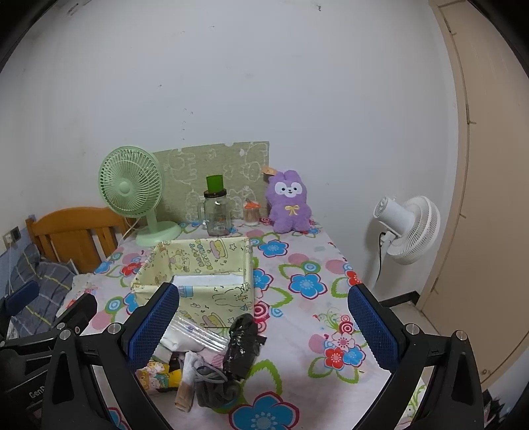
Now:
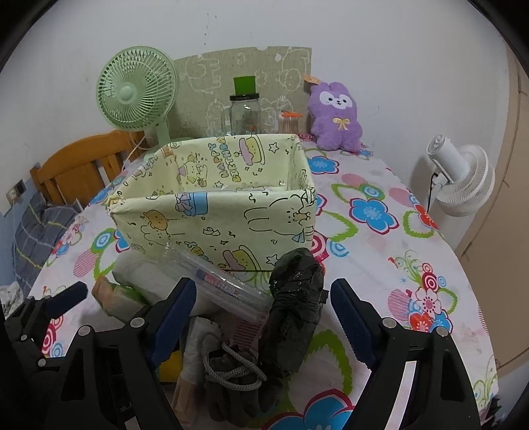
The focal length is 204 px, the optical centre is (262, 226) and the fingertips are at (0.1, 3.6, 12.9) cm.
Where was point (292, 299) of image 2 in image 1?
[238, 339]
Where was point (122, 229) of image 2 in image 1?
[140, 302]
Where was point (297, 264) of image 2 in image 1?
[241, 321]
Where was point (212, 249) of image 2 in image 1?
[196, 315]
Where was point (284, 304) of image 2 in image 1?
[234, 342]
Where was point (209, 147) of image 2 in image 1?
[190, 246]
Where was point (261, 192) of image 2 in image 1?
[220, 286]
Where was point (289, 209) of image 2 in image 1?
[235, 294]
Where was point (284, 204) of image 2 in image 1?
[232, 292]
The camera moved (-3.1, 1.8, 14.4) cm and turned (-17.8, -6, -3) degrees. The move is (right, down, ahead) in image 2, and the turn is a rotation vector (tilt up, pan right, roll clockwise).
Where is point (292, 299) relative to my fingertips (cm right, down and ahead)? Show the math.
Match in image 1: (238, 339)
Lens distortion: too large to triangulate
Depth ≈ 13.1 cm
Right of the camera ≈ 2.0 cm
Down from the camera ≈ 5.0 cm
From the fingertips = (right, down, depth) − fingertips = (2.0, 5.0, 13.1) − (0.1, 3.6, 12.9) = (1.9, 1.4, 0.2) cm
Between the fingers? maybe
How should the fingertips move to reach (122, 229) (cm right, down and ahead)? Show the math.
Match in image 1: (140, 302)
Lens distortion: too large to triangulate
Depth ≈ 16.9 cm
Right of the camera ≈ -14.0 cm
Down from the camera ≈ 0.3 cm
From the fingertips = (right, down, depth) − fingertips = (-14.0, 0.3, 16.9) − (0.1, 3.6, 12.9) = (-14.1, -3.3, 4.0) cm
Between the fingers? no
